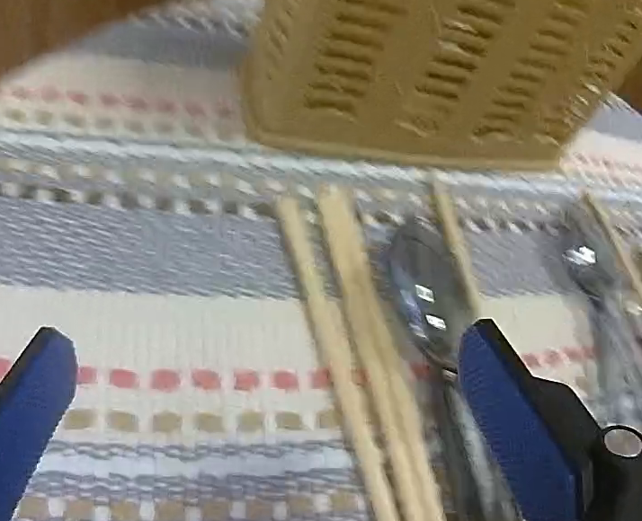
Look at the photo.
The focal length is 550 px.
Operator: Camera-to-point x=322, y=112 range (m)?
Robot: The depth of point x=322, y=112 is 0.242 m.
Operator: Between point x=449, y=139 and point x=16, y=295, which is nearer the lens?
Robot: Of point x=16, y=295 and point x=449, y=139, the one in front from the camera's view is point x=16, y=295.
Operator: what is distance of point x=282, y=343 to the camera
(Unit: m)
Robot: The distance between the camera and point x=282, y=343 comes out to 0.195 m.
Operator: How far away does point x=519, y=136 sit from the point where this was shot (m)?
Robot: Point x=519, y=136 has a depth from the camera of 0.281 m.
